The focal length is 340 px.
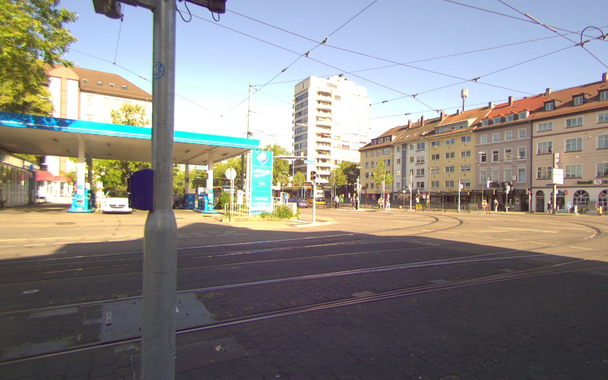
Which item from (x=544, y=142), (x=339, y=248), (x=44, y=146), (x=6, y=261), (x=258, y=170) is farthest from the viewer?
(x=544, y=142)

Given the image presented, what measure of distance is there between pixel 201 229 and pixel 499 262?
36.1 feet

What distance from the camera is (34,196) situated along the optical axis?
124 feet

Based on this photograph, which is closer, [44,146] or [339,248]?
[339,248]

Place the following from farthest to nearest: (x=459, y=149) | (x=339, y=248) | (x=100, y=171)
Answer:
(x=459, y=149) → (x=100, y=171) → (x=339, y=248)

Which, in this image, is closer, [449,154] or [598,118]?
[598,118]

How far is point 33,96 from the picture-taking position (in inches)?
1743

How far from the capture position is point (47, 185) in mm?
46080

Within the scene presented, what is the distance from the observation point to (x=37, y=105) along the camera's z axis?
44.2 metres

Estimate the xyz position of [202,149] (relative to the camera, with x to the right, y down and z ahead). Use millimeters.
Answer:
(-8180, -3110, 27186)

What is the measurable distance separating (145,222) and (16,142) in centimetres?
1773

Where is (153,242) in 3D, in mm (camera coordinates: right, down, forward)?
(-4222, 1426, 9433)

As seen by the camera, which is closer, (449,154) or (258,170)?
(258,170)

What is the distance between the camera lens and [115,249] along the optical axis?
8.10 meters

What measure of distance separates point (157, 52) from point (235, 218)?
1693 centimetres

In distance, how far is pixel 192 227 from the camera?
14509 mm

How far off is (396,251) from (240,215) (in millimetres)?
11438

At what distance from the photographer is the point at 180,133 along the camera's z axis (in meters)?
21.6

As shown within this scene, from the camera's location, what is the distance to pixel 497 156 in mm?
59153

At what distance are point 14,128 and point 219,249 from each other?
18.8 metres

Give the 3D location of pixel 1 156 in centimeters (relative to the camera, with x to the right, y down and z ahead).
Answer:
(-2301, -246, 2583)

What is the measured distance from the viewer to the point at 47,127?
60.9 feet

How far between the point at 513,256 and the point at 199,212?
1987cm
